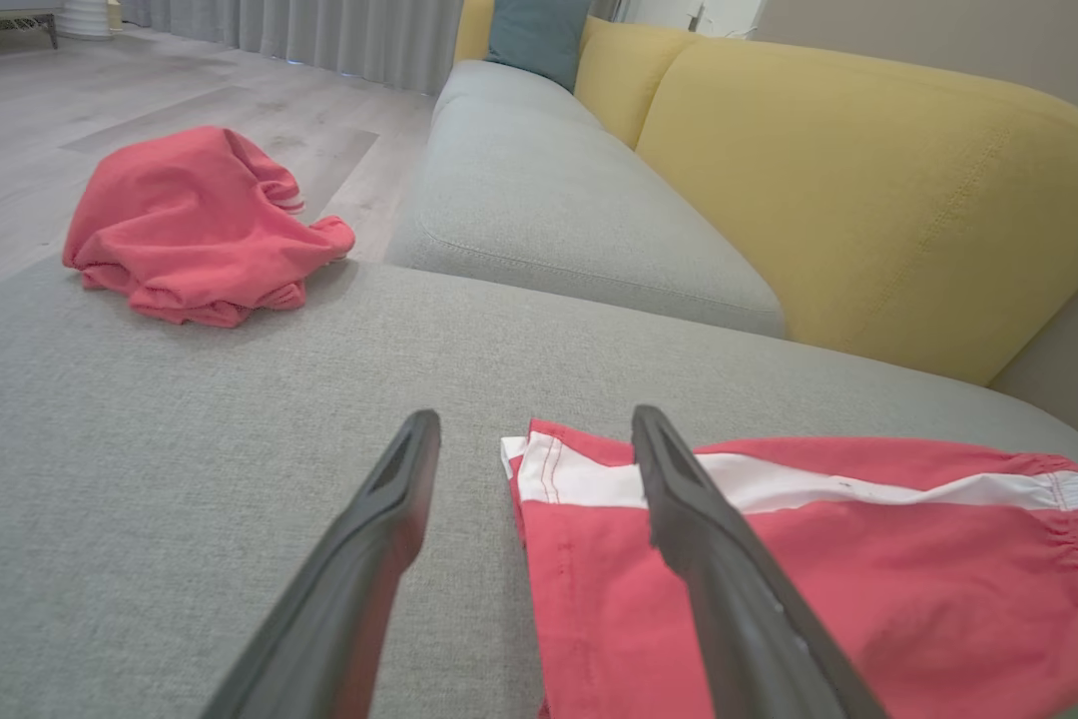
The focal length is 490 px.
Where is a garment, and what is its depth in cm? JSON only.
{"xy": [189, 241], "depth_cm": 29.3}
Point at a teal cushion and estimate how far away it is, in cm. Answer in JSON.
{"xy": [535, 33], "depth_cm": 230.1}
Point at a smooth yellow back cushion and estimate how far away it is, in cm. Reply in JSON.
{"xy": [912, 188], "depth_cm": 58.5}
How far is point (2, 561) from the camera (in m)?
0.16
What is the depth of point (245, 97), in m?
2.11
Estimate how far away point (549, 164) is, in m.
0.85
